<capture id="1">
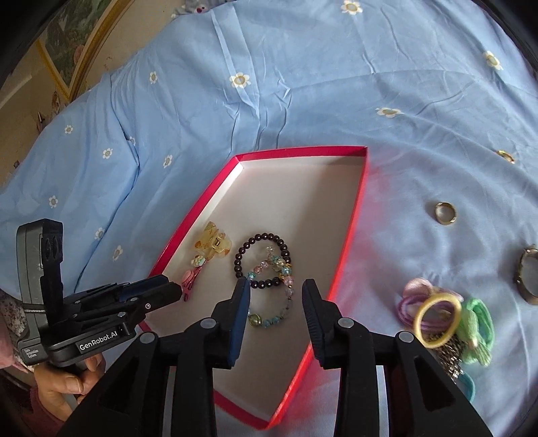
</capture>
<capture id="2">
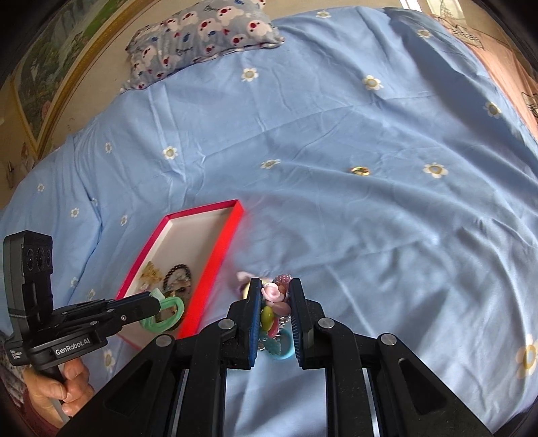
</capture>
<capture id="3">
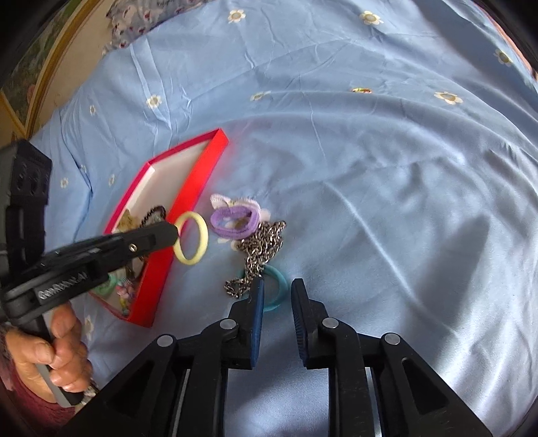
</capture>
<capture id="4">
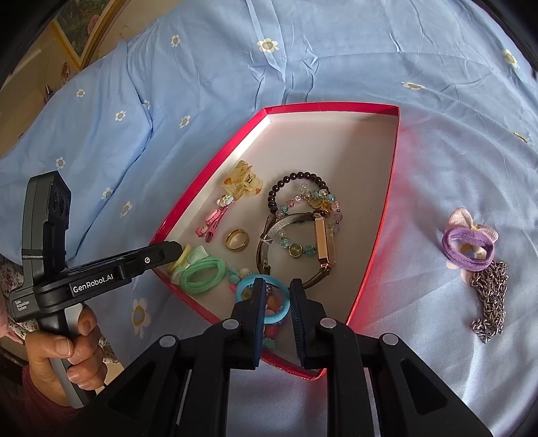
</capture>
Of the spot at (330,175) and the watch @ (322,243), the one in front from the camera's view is the watch @ (322,243).
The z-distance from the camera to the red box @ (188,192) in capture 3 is 22.4 cm.
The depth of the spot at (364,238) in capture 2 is 23.1 cm.
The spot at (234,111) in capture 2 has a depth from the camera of 49.5 cm.
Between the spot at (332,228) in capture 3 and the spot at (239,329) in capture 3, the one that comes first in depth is the spot at (239,329) in capture 3.
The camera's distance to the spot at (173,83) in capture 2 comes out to 47.2 cm.
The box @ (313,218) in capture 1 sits 21.3 cm from the camera.
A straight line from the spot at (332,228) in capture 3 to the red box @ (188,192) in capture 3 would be 16.9 cm long.
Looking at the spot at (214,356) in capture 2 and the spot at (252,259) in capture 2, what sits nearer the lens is the spot at (214,356) in capture 2.
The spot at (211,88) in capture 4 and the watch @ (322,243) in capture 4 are 54.9 cm apart.
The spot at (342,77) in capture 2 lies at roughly 39.0 cm from the camera.
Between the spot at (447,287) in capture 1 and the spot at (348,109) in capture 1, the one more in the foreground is the spot at (447,287) in capture 1.
